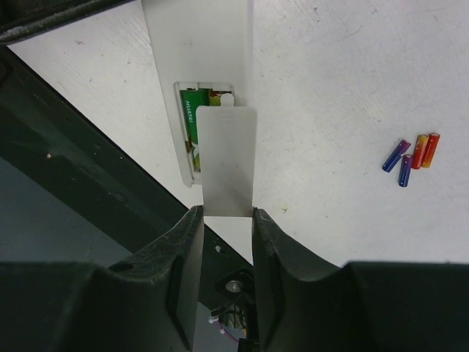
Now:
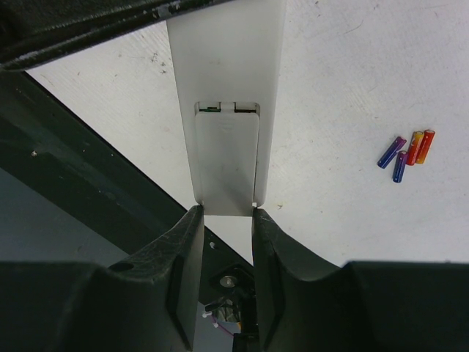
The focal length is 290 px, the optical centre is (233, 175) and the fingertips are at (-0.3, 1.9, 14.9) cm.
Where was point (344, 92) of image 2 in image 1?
[346, 96]
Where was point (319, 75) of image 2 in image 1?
[320, 79]
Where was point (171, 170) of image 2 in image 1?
[177, 173]
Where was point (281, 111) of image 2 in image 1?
[284, 114]
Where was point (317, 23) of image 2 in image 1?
[317, 29]
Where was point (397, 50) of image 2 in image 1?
[397, 53]
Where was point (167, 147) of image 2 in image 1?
[173, 150]
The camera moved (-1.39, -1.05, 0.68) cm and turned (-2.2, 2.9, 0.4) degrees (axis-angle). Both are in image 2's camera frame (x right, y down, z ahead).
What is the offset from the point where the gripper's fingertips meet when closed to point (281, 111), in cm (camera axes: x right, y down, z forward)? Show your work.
In image 1: (284, 114)
Lens distortion: small, but the point shifts too little to triangulate reliably
Depth by eye ≈ 33.0 cm
Right of the camera = (x - centre x) * depth / focal length = (281 - 233) * 33.0 / 290 = 5.5 cm
Down from the camera = (y - centre y) * depth / focal length = (111 - 175) * 33.0 / 290 = -7.3 cm
From the fingertips = (right, down, depth) - fingertips = (5.5, -7.3, 33.0) - (-0.3, 1.9, 14.9) = (5.8, -9.2, 18.1) cm
If I closed now, would that point be between the fingertips? no
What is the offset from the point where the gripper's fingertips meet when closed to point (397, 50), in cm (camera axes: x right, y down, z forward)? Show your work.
In image 1: (397, 53)
Lens distortion: small
With the camera's turn undone = (397, 53) rotated by (2.2, -2.9, -0.4) degrees = (380, 42)
Disparity in x = 380 - 397 = -17 px
Pixels from centre = 380 - 233 = 147 px
Depth = (focal length * move right - pixels from centre * move ahead) / disparity = (290 * (-1.39) - 147 * 0.68) / (-17) = (-403.1 - 99.96) / (-17) = -503.06 / (-17) = 29.6 cm
Right of the camera ≈ 17.1 cm
Down from the camera ≈ -12.9 cm
From the fingertips = (right, down, depth) - fingertips = (17.1, -12.9, 29.6) - (-0.3, 1.9, 14.9) = (17.4, -14.8, 14.7) cm
If I closed now, would that point be between the fingertips? no
